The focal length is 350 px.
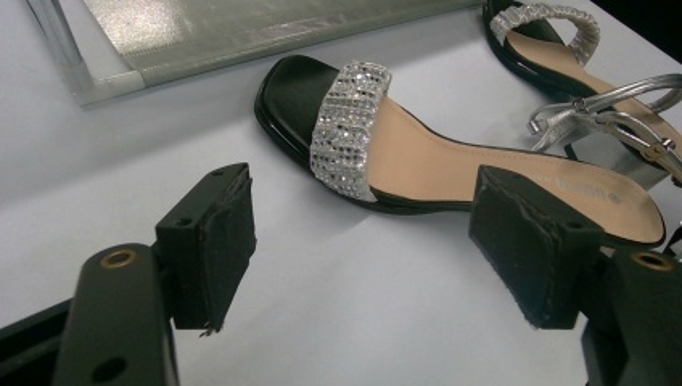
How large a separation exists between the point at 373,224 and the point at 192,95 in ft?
0.452

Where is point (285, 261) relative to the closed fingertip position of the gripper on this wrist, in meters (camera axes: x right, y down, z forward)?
(-0.033, 0.039, 0.070)

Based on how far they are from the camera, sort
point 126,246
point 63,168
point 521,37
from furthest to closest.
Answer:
point 521,37, point 63,168, point 126,246

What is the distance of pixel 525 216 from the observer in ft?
0.270

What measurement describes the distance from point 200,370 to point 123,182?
0.100 m

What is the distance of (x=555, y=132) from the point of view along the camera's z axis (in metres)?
0.263

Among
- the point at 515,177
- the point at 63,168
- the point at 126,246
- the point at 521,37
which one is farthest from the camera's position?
the point at 521,37

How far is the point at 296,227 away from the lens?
0.621ft

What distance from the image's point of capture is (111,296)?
0.060 meters

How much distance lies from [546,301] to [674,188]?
33.8cm

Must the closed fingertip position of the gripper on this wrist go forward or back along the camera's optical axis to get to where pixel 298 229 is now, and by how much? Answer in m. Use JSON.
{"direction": "forward", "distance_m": 0.081}

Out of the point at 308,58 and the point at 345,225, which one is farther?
the point at 308,58

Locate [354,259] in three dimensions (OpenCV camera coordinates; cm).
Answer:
(0.7, 3.6, 18.8)

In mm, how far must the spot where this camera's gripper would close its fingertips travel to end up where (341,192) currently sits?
85

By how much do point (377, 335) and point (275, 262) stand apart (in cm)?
6.1

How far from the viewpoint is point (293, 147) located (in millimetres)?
202

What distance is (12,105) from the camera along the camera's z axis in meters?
0.182

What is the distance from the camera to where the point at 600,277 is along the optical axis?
69 mm

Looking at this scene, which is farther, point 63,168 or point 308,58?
point 308,58

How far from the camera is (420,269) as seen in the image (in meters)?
0.196

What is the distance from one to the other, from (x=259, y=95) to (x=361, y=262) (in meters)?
0.117

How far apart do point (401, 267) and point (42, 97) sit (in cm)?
21.8

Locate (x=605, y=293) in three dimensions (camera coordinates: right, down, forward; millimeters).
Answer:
(51, 19, 66)

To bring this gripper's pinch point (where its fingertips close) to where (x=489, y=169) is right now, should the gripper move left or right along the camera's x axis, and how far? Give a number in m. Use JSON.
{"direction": "right", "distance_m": 0.039}

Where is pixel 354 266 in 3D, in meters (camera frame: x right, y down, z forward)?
(0.007, 0.039, 0.186)

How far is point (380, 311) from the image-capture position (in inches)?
6.99
